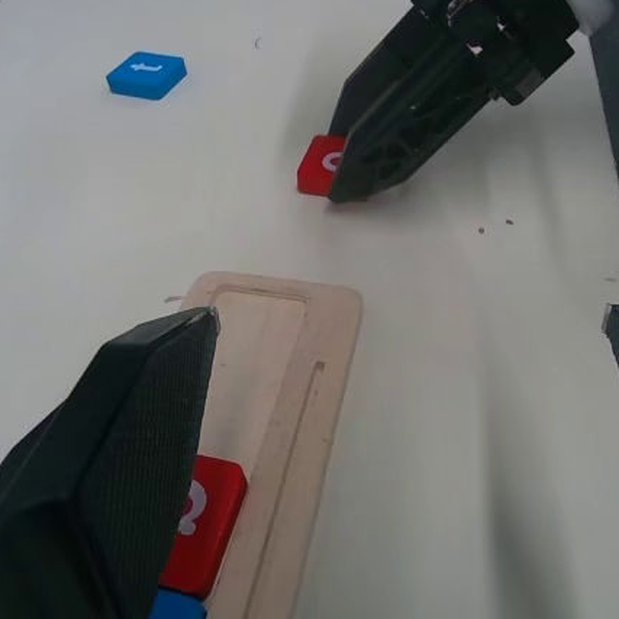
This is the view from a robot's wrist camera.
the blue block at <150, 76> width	3.5 cm
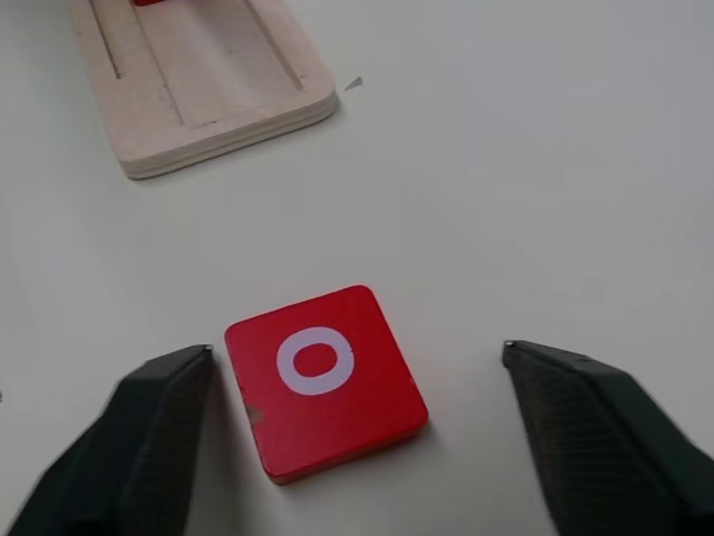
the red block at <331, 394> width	3.2 cm
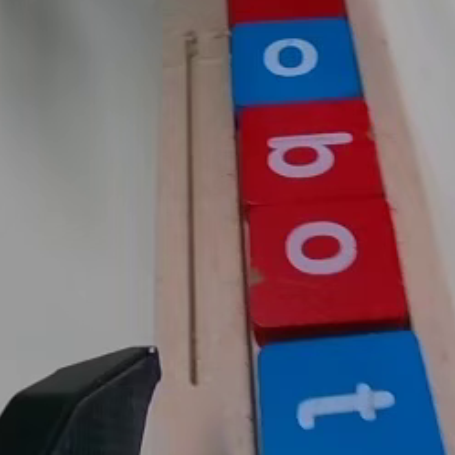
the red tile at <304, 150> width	3.2 cm
